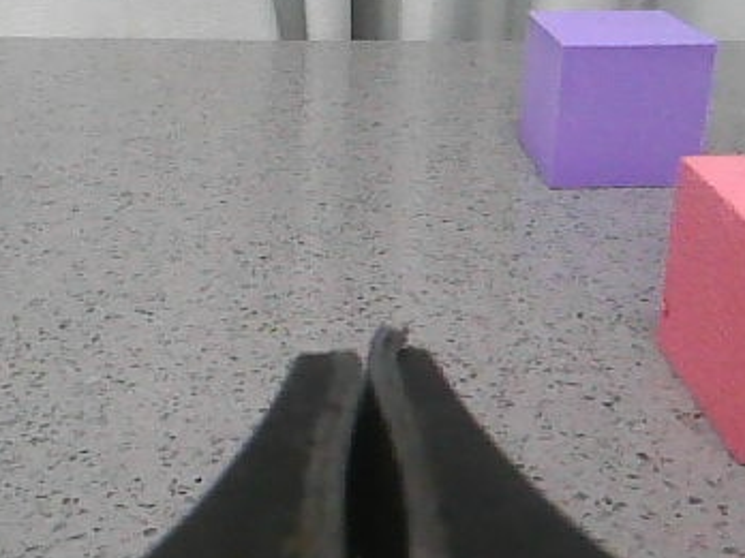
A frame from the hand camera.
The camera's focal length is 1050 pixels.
will need to grip the purple cube at (617, 80), how wide is it
Roughly 77 mm.

Checking: how far is the purple cube at (617, 80) from my camera right now?
Roughly 408 mm.

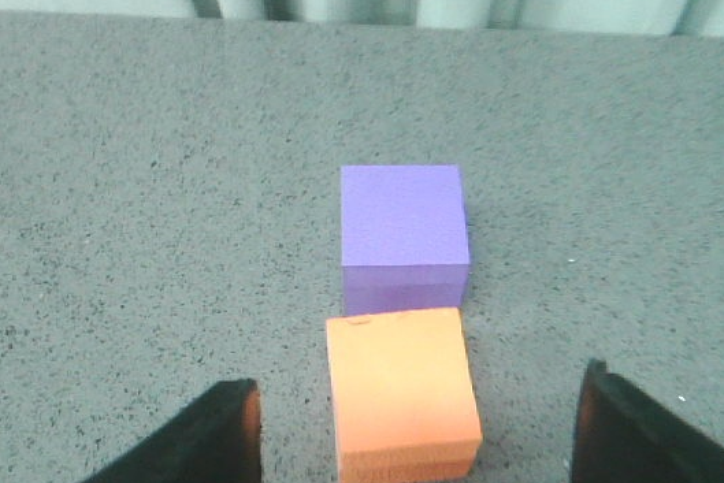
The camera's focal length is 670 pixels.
will need to grip the orange cube at (405, 407), how wide is it
Roughly 57 mm.

Checking: how far is the purple cube at (405, 260) from my camera right now?
Roughly 311 mm.

